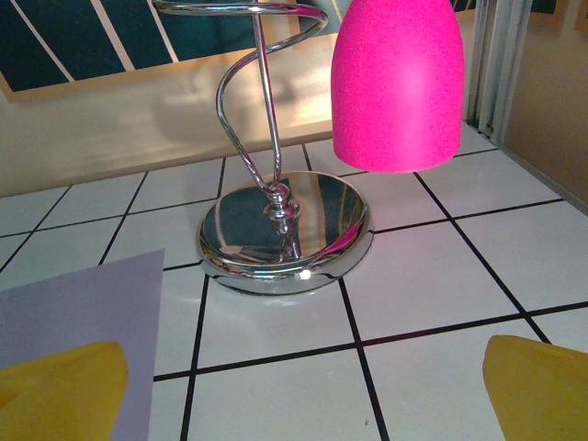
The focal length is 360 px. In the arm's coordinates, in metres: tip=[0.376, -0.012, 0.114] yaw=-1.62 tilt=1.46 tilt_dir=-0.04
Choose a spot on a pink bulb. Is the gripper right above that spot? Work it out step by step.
Pink bulb: pixel (395, 83)
Spot straight below the gripper: below the picture
Error right in the picture ~ 0.057 m
Error up in the picture ~ 0.139 m
Picture right, in the arm's axes = (cos(yaw), sin(yaw)) = (cos(-1.62), sin(-1.62)) = (-0.049, -0.999)
Picture up, in the arm's axes = (-sin(yaw), cos(yaw)) = (0.999, -0.049)
Move = error right * picture right + error up * picture up = 0.057 * (-0.049, -0.999) + 0.139 * (0.999, -0.049) = (0.136, -0.064) m
New position = tip + move = (0.376, -0.012) + (0.136, -0.064) = (0.512, -0.076) m
Length of the move = sqrt(0.136**2 + (-0.064)**2) = 0.150 m
Lined up (within 0.02 m)? 0.150 >= 0.02, so no
